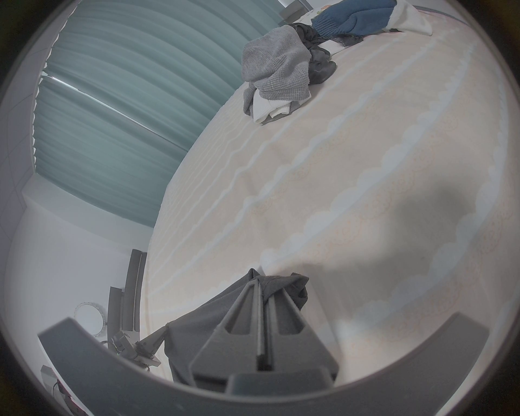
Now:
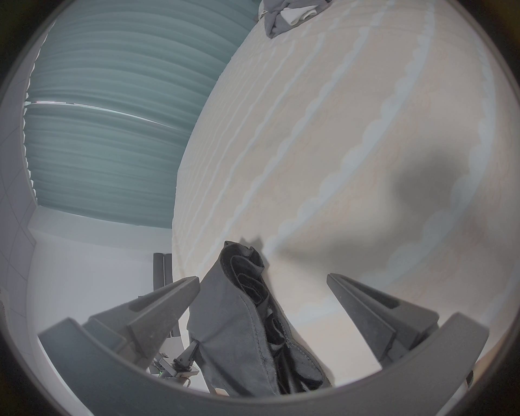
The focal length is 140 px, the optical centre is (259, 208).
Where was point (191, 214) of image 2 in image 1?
[160, 260]
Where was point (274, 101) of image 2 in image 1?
[204, 246]
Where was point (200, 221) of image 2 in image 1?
[162, 278]
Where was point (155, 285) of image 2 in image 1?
[129, 282]
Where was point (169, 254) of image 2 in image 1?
[148, 254]
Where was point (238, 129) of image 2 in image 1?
[188, 234]
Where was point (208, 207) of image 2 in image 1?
[167, 275]
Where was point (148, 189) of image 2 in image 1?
[139, 190]
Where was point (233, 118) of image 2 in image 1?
[192, 211]
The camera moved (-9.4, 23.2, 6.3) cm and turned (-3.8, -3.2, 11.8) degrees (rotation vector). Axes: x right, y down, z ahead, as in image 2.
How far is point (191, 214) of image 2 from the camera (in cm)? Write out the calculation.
Same point in image 1: (160, 260)
Lens distortion: too large to triangulate
Depth by eye ≈ 44.7 cm
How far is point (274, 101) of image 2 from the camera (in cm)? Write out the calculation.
Same point in image 1: (204, 246)
Lens distortion: too large to triangulate
Depth by eye ≈ 18.1 cm
